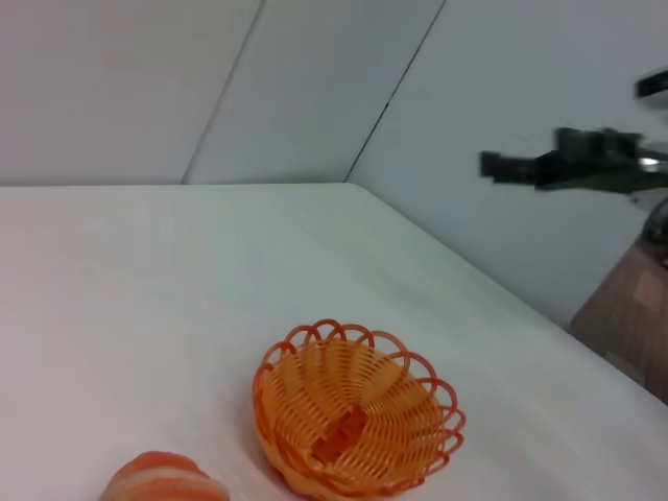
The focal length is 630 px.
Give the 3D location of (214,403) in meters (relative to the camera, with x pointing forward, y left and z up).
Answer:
(0.404, 0.071, -0.095)

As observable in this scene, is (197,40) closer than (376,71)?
Yes

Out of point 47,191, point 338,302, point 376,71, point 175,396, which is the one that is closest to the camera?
point 175,396

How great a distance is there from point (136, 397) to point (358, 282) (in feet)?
1.122

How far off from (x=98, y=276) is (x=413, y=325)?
32.6 cm

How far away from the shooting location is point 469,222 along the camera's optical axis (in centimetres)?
95.7

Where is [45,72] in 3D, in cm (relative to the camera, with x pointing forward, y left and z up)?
(45.8, 20.1, 12.9)

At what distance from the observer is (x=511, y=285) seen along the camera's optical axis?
3.066ft

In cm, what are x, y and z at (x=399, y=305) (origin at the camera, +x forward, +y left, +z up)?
(68.1, -7.7, -5.6)

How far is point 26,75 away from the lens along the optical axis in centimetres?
44.7

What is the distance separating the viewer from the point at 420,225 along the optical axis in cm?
99.6

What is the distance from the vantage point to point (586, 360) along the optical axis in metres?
0.822

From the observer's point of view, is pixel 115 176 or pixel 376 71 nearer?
pixel 115 176

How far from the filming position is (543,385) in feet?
2.248

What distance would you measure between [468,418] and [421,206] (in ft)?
1.631

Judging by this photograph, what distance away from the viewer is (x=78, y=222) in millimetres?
509

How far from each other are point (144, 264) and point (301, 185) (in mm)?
398

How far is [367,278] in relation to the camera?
705mm

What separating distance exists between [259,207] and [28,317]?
36.5cm

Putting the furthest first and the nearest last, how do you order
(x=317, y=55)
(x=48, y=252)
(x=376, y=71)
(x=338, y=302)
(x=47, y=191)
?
(x=376, y=71), (x=317, y=55), (x=338, y=302), (x=47, y=191), (x=48, y=252)

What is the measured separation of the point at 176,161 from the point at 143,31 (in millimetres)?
158

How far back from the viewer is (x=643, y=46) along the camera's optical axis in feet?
2.593

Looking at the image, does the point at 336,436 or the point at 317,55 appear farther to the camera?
the point at 317,55
